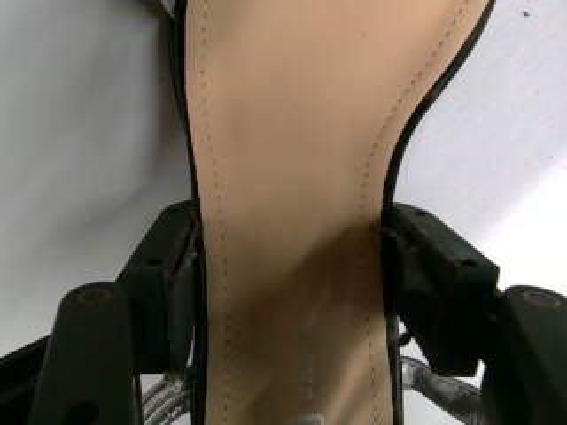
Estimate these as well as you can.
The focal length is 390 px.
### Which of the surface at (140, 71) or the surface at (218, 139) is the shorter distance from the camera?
Of the surface at (140, 71) and the surface at (218, 139), the lower depth value goes to the surface at (218, 139).

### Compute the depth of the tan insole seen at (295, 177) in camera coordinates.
Seen from the camera, the tan insole seen at (295, 177) lies at a depth of 89 mm.

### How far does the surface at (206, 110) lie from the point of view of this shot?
The surface at (206, 110) is at a depth of 85 mm.

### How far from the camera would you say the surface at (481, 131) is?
Relative to the camera, the surface at (481, 131) sits at a depth of 129 mm.

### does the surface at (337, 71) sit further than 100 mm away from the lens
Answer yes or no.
no

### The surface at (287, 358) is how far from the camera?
The surface at (287, 358) has a depth from the camera of 91 mm.

